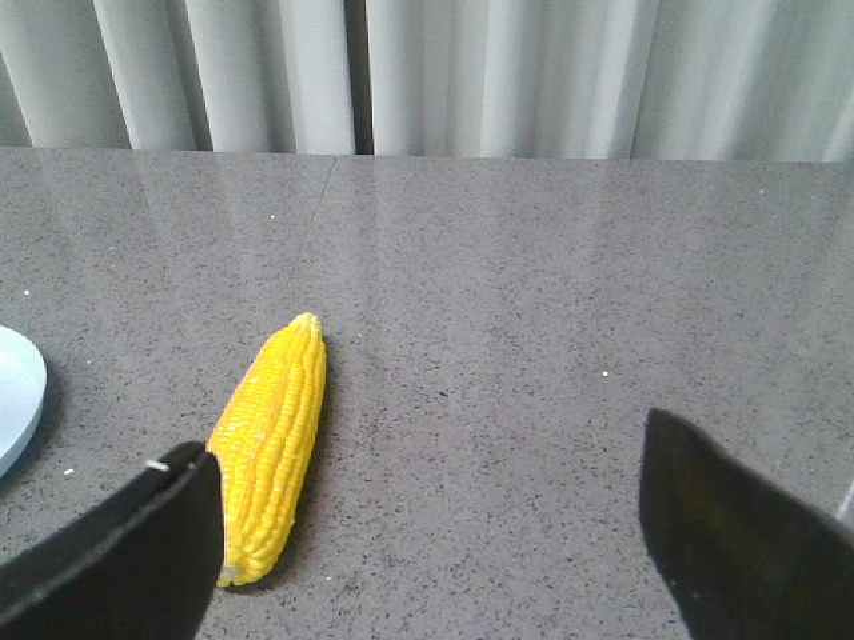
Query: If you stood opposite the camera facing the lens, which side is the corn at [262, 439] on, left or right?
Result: Right
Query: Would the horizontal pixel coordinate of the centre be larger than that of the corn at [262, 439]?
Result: Yes
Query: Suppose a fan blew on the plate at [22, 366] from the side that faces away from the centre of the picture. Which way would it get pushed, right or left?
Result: Right
